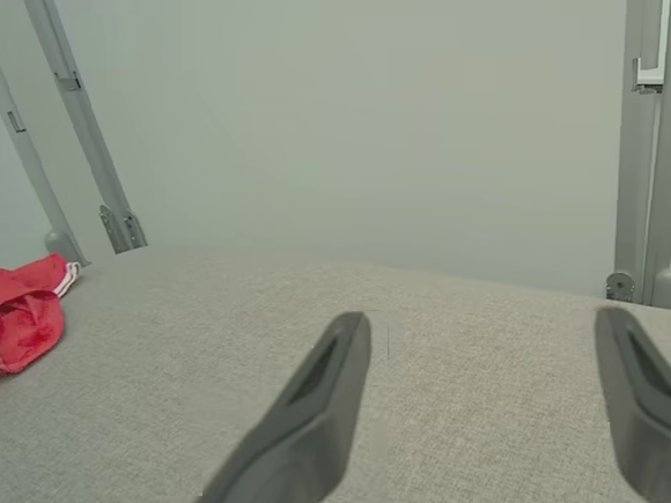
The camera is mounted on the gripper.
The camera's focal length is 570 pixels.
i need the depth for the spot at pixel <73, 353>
49.8 cm
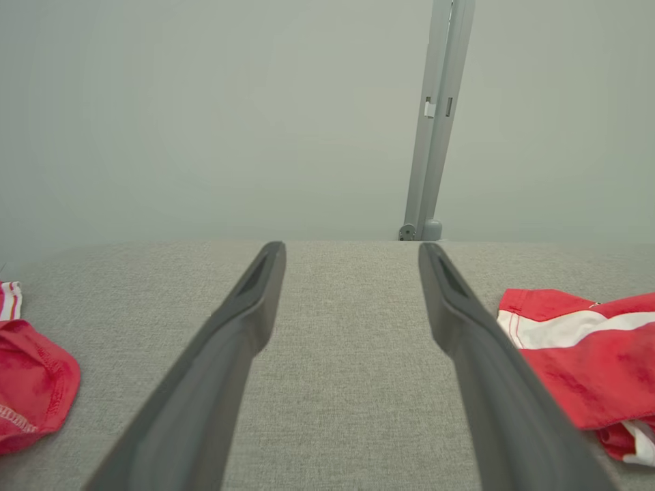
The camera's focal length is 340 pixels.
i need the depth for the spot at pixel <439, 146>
65.2 cm
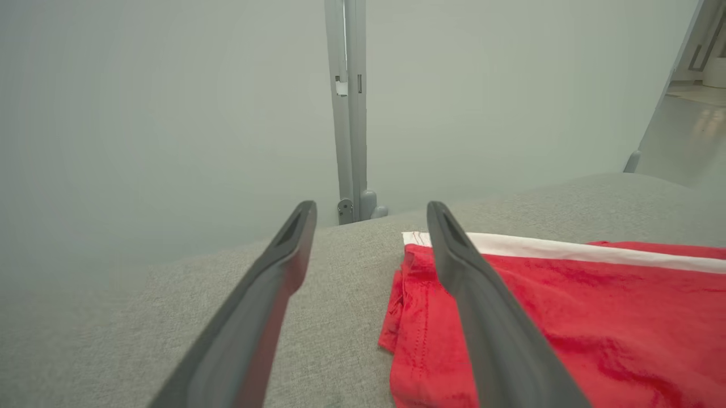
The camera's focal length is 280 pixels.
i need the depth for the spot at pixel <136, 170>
48.5 cm
